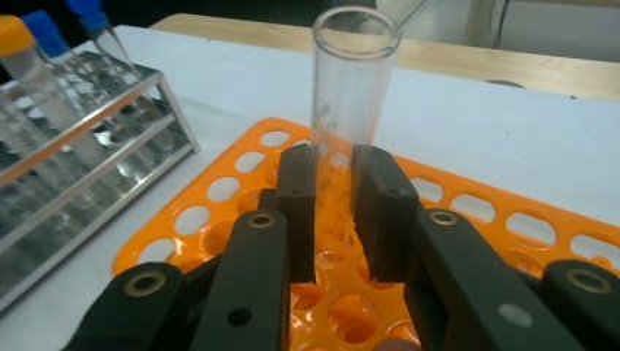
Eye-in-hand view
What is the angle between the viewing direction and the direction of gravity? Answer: 43 degrees.
